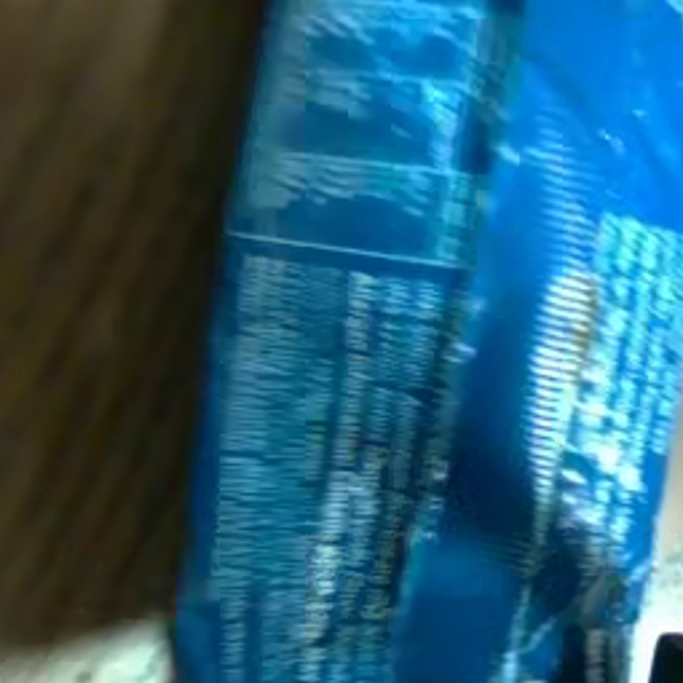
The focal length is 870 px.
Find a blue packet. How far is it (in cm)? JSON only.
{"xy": [475, 204], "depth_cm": 8.5}
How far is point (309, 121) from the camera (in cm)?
8.7
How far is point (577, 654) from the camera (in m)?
0.096
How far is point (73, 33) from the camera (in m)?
0.098
